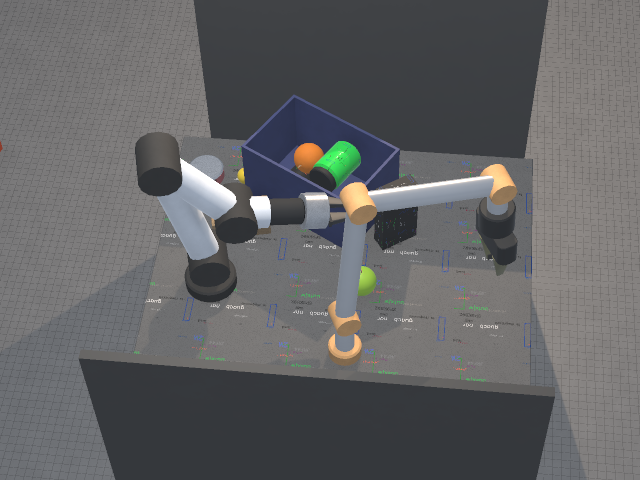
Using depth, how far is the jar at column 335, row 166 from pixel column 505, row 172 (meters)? roughly 0.54 m
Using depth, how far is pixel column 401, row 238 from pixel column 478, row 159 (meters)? roughly 0.32 m
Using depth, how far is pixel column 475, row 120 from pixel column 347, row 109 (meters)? roughly 0.35 m
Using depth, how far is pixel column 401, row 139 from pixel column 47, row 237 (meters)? roughly 1.12 m
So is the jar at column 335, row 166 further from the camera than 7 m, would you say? no
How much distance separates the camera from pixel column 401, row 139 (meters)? roughly 3.59 m
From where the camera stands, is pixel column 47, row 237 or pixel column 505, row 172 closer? pixel column 505, row 172
